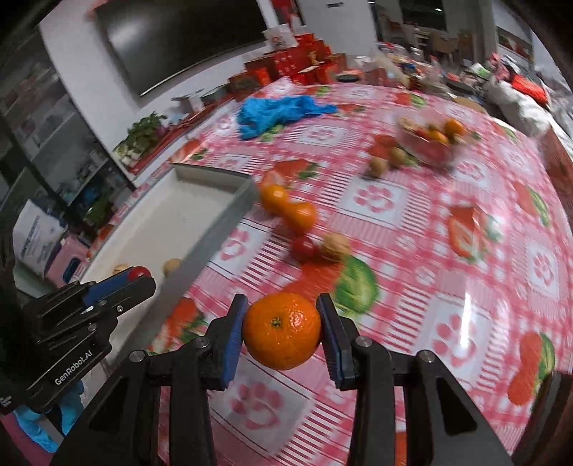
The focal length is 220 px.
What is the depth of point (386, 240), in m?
0.20
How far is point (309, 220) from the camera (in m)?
0.21
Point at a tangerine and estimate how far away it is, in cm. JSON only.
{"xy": [273, 194], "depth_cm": 24.0}
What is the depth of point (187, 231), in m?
0.28
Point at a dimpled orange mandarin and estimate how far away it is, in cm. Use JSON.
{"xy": [281, 326], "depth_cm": 9.3}
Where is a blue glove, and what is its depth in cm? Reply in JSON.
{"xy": [257, 115], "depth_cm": 41.9}
